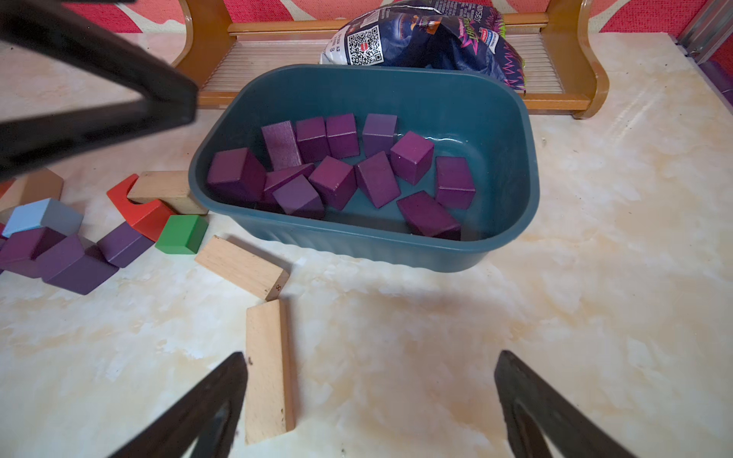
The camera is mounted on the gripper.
In photo terms, if a rope tied to the red arch is pulled leftwards, does the red arch move toward the centre or away from the centre?
1) away from the centre
2) toward the centre
1
Seen from the wrist camera, if the red arch were carried over to a box held by the gripper, which way would the red arch move, right or left?
1) right
2) left
1
If every pixel's x were replaced by width minus x, which side would the green cube at pixel column 183, row 234 land on, left or right?
1) left
2) right
2
